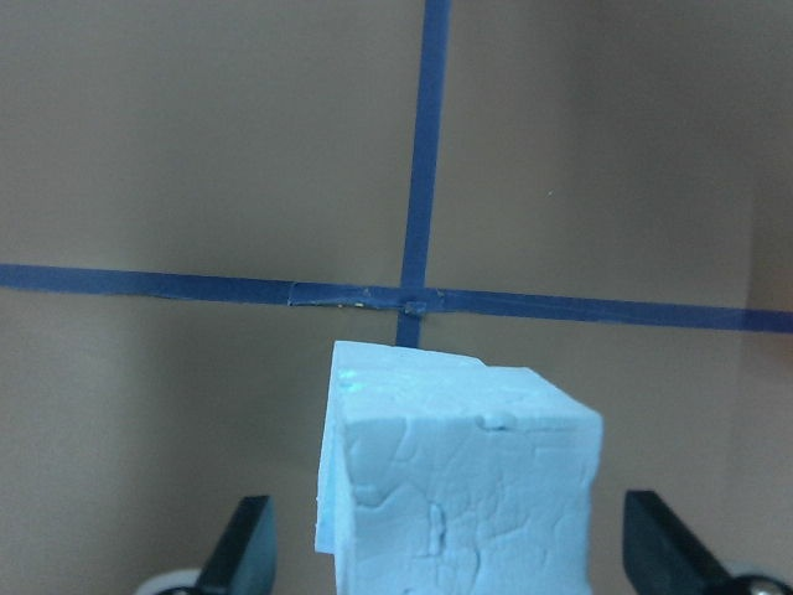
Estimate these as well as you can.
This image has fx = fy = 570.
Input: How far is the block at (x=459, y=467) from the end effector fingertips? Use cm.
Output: 4.6 cm.
